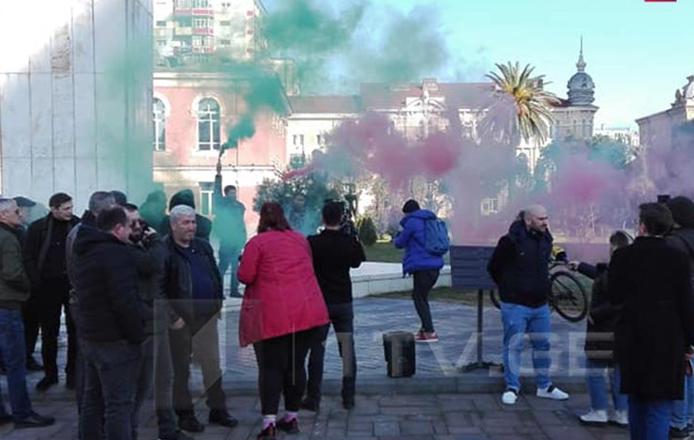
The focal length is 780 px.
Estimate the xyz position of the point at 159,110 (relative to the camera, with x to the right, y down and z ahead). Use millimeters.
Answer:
(-3843, -2258, 16190)

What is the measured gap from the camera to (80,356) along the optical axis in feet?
18.2

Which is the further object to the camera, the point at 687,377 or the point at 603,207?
the point at 603,207

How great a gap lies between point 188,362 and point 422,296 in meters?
3.87

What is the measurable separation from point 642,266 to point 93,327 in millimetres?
3411

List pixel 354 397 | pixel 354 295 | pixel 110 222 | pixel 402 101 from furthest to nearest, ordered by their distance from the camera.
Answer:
pixel 402 101
pixel 354 295
pixel 354 397
pixel 110 222

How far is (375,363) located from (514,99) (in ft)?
63.3

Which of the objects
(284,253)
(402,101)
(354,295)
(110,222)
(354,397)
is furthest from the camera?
(402,101)

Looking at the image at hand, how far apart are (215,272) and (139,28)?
753 centimetres

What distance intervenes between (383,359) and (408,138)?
10427 mm

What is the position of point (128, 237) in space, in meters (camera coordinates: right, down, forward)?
(-1.37, 0.11, 4.96)

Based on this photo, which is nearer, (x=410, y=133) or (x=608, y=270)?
(x=608, y=270)

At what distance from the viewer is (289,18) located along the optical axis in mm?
15200

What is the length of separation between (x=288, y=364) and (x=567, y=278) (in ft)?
22.9

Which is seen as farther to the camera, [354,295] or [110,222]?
[354,295]

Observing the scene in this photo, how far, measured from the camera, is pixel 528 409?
663 cm

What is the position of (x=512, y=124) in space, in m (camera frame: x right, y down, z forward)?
(4.67, -2.70, 21.76)

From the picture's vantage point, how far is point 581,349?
8.73 metres

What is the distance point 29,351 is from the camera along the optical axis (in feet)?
26.0

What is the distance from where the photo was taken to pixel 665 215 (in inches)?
190

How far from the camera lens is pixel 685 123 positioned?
2171 centimetres

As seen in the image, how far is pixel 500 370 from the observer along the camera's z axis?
7559 millimetres

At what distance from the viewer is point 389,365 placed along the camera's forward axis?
24.2 feet
